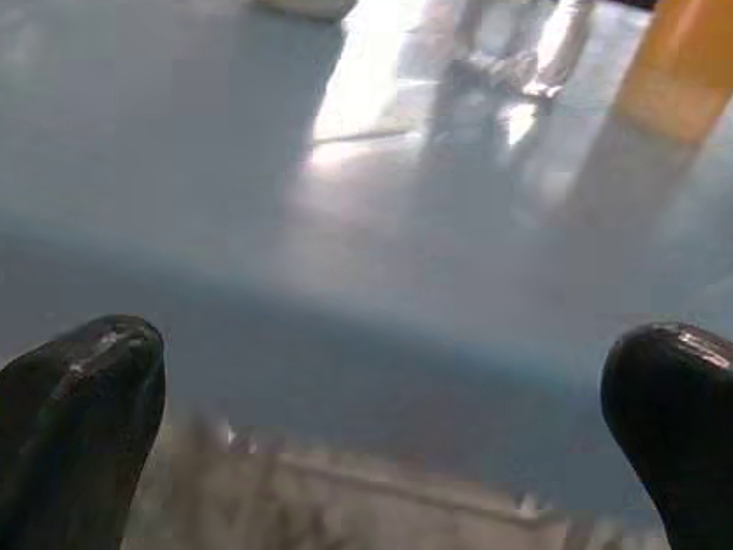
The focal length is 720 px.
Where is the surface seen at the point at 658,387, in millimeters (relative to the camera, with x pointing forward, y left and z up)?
(89, -36, -14)

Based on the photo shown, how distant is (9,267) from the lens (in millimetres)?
149

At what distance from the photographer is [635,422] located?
0.305ft

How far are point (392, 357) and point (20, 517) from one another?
0.10m

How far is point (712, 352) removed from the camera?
0.275 feet

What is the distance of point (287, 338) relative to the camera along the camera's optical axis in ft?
0.49

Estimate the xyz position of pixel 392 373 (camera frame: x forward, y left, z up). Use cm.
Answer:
(15.2, -0.6, -2.1)

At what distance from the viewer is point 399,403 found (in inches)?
6.11

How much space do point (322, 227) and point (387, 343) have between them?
1.61 inches

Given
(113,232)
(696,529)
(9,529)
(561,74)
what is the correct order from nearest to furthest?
(9,529) → (696,529) → (113,232) → (561,74)

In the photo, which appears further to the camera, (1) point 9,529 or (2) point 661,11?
(2) point 661,11

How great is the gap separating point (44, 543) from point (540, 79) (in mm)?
313

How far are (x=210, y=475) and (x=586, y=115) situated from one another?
0.84 m

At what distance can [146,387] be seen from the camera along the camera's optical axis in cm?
9.4

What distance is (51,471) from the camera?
0.210 ft

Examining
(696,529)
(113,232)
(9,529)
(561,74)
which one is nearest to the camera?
(9,529)

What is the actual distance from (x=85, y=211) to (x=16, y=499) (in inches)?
4.14

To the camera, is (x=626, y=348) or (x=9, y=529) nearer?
(x=9, y=529)

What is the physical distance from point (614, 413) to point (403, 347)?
58mm

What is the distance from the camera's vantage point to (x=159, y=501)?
37.69 inches

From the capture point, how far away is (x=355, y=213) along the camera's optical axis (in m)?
0.19

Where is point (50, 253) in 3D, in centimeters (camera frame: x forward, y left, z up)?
(14.6, 6.5, 0.4)

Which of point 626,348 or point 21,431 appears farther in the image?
point 626,348
